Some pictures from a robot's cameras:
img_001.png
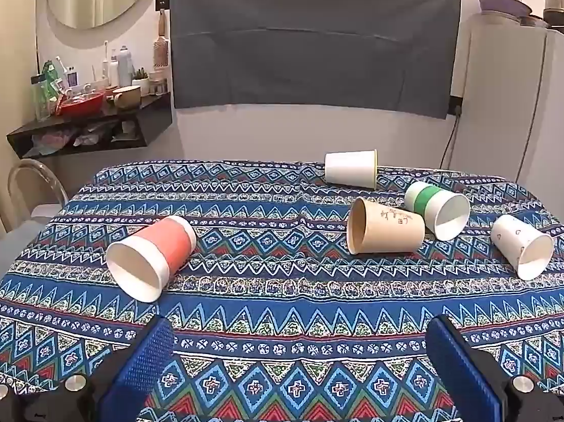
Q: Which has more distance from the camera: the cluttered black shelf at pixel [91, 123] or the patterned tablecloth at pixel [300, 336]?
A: cluttered black shelf
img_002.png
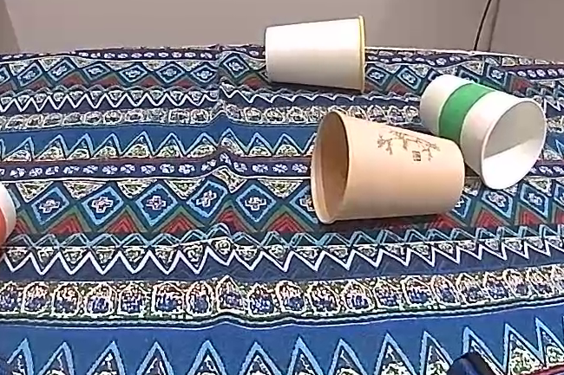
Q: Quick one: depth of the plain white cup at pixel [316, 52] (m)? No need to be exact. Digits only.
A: 0.47
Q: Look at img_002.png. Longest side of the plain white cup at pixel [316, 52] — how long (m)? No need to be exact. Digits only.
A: 0.09
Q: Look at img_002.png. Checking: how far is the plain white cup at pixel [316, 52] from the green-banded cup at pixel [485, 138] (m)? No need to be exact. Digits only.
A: 0.18
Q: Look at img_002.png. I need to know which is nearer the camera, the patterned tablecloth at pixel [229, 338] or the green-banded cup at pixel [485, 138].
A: patterned tablecloth
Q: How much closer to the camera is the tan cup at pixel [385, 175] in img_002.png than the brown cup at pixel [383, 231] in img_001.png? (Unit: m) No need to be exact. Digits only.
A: 0.05
